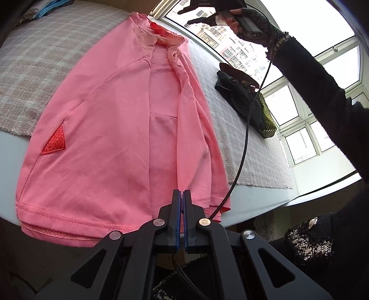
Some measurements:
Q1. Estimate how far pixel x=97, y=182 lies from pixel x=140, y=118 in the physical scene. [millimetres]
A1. ~85 millimetres

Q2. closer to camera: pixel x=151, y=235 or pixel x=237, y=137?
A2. pixel x=151, y=235

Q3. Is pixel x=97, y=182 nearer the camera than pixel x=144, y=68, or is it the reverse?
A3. pixel x=97, y=182

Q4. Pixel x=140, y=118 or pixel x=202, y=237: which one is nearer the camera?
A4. pixel x=202, y=237

